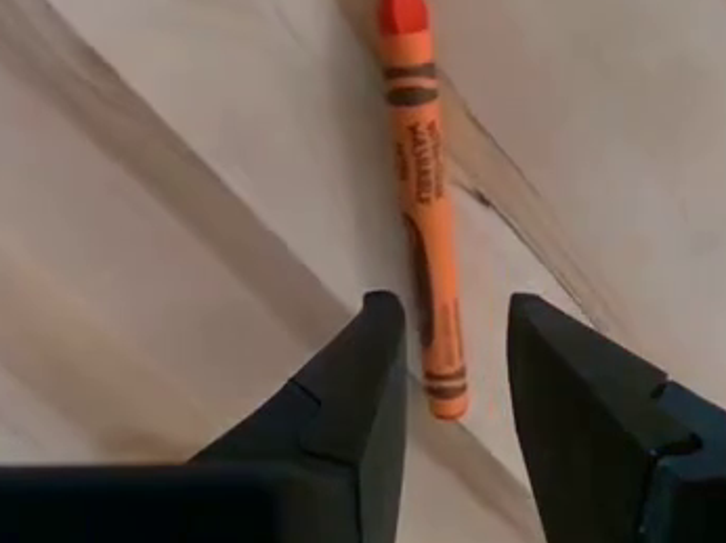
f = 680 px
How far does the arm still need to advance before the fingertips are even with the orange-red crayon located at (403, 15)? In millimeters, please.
approx. 15 mm

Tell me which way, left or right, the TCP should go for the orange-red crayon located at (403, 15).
left

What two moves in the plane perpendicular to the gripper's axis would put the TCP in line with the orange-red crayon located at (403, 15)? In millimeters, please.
left: 10 mm; up: 46 mm

